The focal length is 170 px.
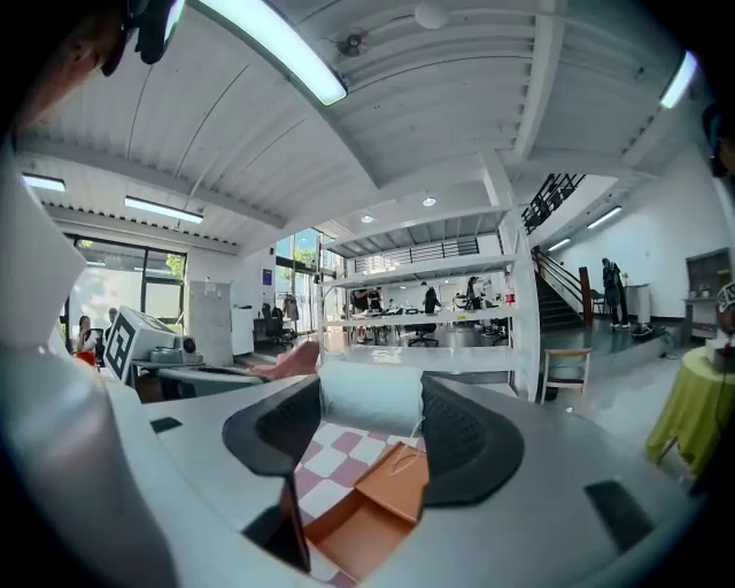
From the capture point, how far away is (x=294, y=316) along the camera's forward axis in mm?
5241

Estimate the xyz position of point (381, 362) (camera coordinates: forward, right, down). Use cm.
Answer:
(156.5, 10.8, 66.3)

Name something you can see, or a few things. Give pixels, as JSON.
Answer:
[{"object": "box", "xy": [365, 510]}]

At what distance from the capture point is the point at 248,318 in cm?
355.2

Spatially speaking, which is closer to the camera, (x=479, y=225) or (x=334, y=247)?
(x=479, y=225)

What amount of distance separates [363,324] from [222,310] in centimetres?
337.9

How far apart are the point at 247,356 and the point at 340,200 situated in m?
3.80

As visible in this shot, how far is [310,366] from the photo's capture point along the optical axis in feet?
5.74

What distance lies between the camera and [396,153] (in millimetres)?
1728

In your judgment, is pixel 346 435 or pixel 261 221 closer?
pixel 346 435

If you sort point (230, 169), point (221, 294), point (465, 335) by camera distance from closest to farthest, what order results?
point (230, 169) < point (221, 294) < point (465, 335)

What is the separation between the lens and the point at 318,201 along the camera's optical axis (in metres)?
2.57

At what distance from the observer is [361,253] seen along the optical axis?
2.23 m

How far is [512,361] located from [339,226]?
822.1 centimetres

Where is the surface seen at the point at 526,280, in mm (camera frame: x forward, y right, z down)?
(1166, 1317, -97)

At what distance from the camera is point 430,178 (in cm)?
190.8

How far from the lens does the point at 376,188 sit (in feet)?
7.06

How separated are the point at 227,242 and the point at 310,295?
3.66 metres
